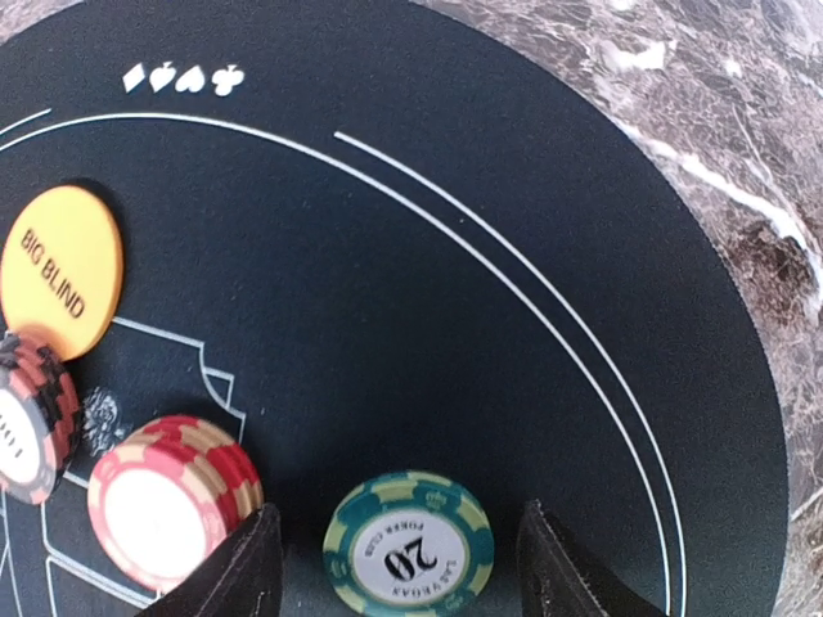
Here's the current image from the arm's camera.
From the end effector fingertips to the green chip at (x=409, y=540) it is 0.4 centimeters.
